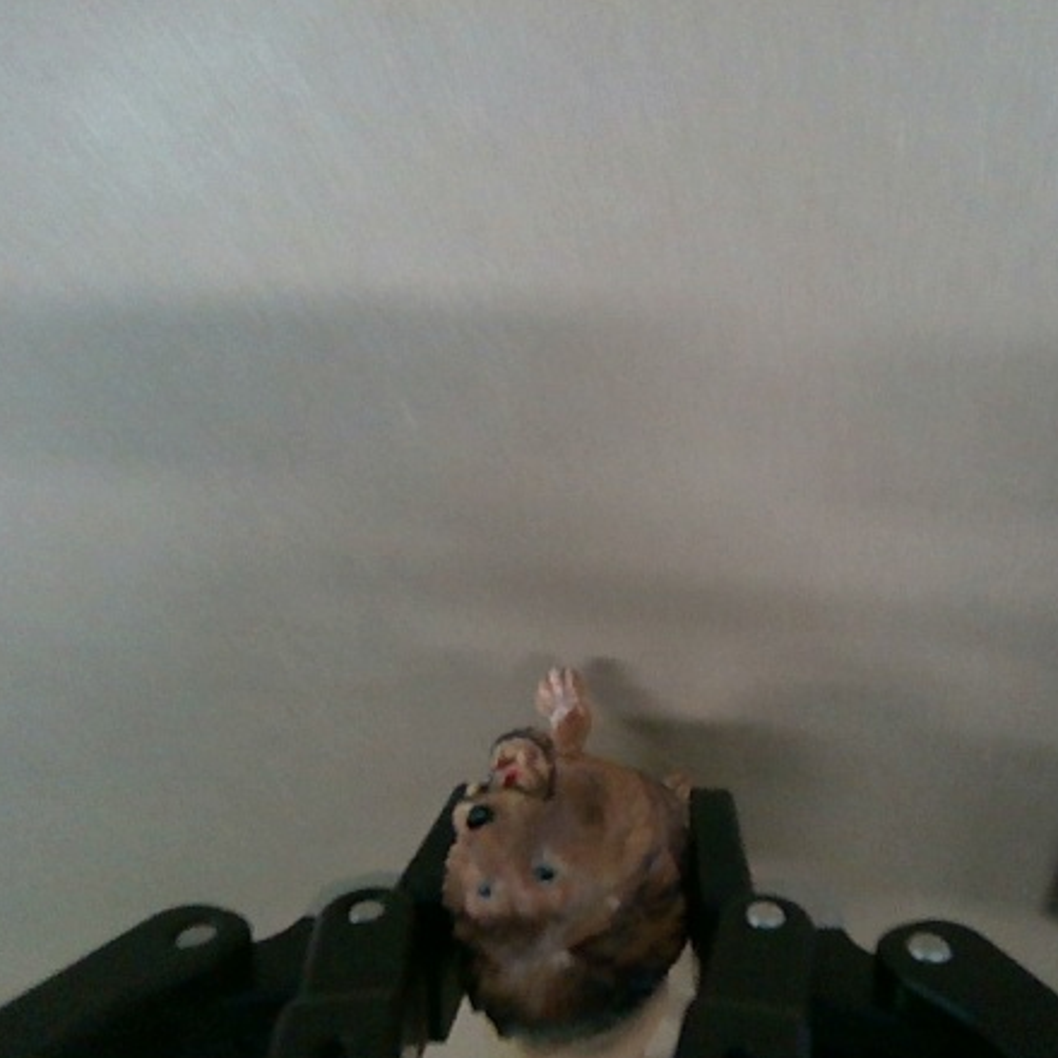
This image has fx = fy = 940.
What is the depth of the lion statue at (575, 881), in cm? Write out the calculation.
True span ≈ 3.1 cm
Endpoints: (443, 881), (686, 881)
Span in the image = 686 − 443 = 243 px
Distance = focal length × true span ÷ span in the image = 940 × 3.1 ÷ 243 = 12.0 cm
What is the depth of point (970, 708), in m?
0.173
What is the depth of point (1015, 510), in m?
0.162
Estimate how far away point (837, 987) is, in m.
0.111
